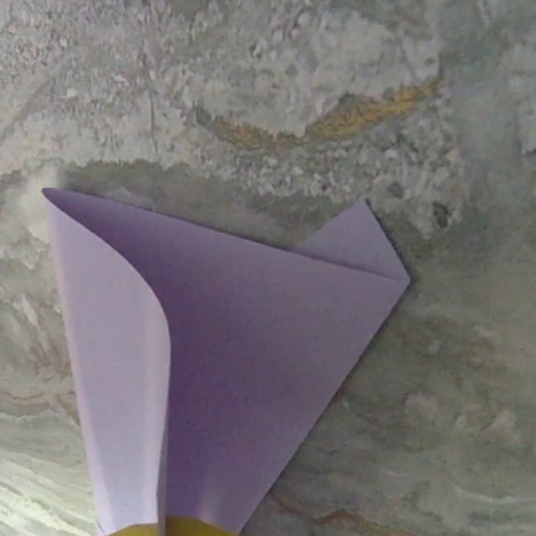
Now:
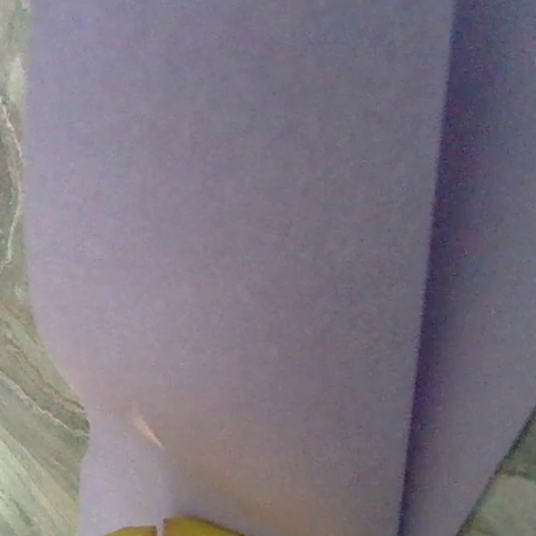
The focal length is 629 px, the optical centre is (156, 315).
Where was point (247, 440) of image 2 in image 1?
[96, 346]
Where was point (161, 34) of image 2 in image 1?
out of view
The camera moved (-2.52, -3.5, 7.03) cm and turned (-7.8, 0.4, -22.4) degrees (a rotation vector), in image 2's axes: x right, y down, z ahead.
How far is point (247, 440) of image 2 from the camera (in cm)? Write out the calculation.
Match in image 1: (96, 346)
Lens distortion: small
Corrected for the turn = (96, 346) rotated by (7.8, -0.4, 22.4) degrees = (101, 236)
Shift in y = 236 − 440 = -204 px
Pixels from centre = 236 − 315 = -79 px
Depth = (focal length × move down − pixels from centre × move ahead) ÷ shift = (629 × (-3.5) − (-79) × 7.03) ÷ (-204) = (-2201.5 − (-555.37)) ÷ (-204) = -1646.13 ÷ (-204) = 8.1 cm
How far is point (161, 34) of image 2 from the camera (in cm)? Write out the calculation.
Match in image 1: out of view, so can't triangulate
Estimated depth ≈ 8.1 cm
